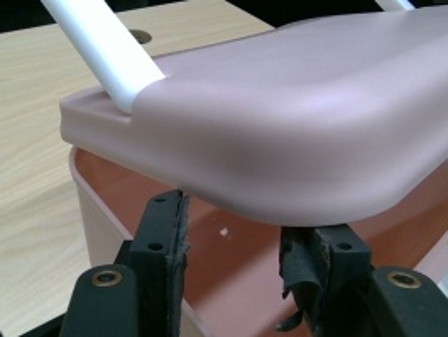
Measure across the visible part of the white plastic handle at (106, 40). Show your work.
Actual span ≈ 1.9 cm
Edge pixels: (83, 58), (125, 27)
Span in the image = √((125 - 83)² + (58 - 27)²) = 52 px
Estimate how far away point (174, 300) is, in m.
0.078
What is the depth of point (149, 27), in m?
0.581
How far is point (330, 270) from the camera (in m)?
0.075
